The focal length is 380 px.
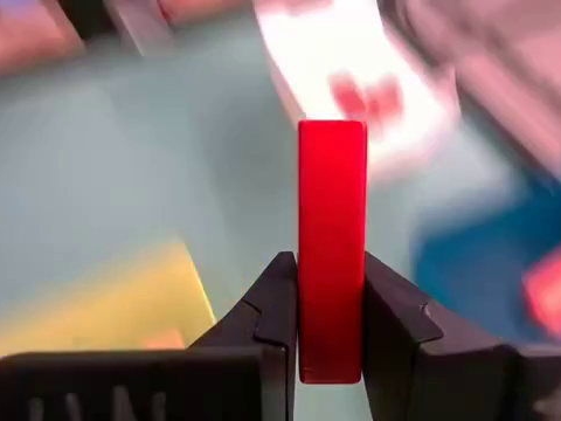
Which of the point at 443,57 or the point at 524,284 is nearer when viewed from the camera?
the point at 524,284

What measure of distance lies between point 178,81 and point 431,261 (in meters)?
0.360

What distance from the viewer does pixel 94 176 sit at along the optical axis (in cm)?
40.9

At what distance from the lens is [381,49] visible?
434 mm

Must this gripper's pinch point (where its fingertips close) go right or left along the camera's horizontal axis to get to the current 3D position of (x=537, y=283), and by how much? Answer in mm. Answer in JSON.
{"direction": "right", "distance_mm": 202}

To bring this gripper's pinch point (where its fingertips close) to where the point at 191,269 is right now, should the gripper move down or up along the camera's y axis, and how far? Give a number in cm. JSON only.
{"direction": "down", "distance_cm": 3.5}

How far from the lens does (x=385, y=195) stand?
0.375 m

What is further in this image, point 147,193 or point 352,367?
point 147,193

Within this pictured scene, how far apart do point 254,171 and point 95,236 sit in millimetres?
168

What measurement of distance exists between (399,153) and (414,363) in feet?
1.200

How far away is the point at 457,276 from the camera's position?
33.1cm

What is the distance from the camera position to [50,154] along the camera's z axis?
0.427 m

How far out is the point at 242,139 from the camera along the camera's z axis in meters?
0.421

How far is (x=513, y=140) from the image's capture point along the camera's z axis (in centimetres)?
39.0

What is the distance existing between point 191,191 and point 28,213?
16.5cm

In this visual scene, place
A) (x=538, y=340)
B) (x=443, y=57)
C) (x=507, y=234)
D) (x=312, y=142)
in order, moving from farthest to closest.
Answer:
1. (x=443, y=57)
2. (x=507, y=234)
3. (x=538, y=340)
4. (x=312, y=142)

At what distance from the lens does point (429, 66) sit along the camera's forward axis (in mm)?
460

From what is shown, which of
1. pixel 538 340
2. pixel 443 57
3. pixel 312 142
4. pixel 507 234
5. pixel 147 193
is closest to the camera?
pixel 312 142

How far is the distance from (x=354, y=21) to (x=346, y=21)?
10 millimetres

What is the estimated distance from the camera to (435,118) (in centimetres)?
39.4

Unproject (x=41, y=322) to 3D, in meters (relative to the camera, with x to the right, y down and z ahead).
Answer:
(-0.188, 0.088, 0.304)

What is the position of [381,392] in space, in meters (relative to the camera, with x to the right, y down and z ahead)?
(0.020, 0.036, 0.074)

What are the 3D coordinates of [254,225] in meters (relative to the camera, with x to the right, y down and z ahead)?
(-0.025, 0.014, 0.370)

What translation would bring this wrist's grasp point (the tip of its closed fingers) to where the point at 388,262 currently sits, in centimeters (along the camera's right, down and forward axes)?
(8.4, 3.0, 23.4)

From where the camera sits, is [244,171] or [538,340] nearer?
[538,340]

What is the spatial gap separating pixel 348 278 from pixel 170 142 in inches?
14.97

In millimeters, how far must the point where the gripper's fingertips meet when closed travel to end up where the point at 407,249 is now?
261
